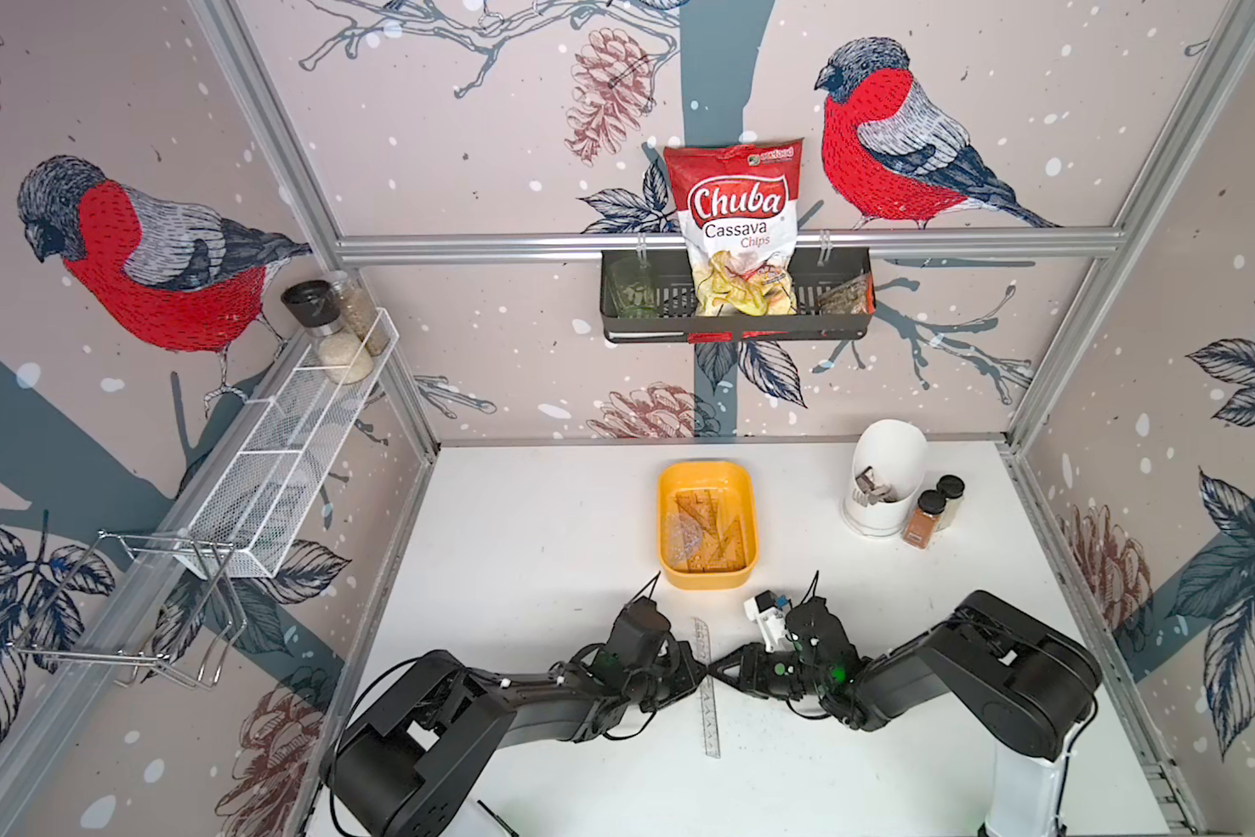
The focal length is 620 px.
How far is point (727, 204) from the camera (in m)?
0.817
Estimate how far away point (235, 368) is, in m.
0.784
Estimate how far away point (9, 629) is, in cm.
52.9
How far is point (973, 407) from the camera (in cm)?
123.0
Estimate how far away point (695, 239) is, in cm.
85.1
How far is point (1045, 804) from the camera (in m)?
0.575
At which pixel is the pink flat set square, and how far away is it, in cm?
(685, 534), 107.9 cm
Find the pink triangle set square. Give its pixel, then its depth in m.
(724, 538), 1.077 m
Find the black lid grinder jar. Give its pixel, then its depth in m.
(315, 304), 0.784 m
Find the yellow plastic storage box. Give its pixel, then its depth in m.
(707, 509), 1.119 m
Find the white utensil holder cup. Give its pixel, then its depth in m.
(895, 451), 1.023 m
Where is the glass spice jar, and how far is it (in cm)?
(358, 308), 86.4 cm
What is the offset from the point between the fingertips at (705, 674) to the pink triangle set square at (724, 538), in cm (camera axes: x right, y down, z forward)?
3.6, -18.7, 17.0
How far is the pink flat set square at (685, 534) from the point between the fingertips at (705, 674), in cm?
26.0
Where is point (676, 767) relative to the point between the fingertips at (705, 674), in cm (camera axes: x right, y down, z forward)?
-4.0, 10.3, -7.7
